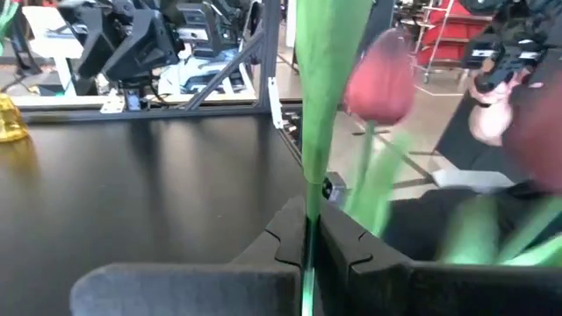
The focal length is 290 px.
Question: Which has the larger depth value, the spot at column 261, row 124 or the green stem at column 315, row 105? Format: JSON
Answer: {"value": "spot at column 261, row 124"}

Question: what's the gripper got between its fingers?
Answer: a green flower stem

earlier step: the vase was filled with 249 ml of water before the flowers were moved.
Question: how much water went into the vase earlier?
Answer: 249 ml

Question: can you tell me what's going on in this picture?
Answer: a dark gripper is around a green stem above a black table, with blurry red tulips on the right and robot equipment in the background.

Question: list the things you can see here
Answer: gripper, green stem, red tulips, black table, yellow glass object, robot equipment, red bins on a rack

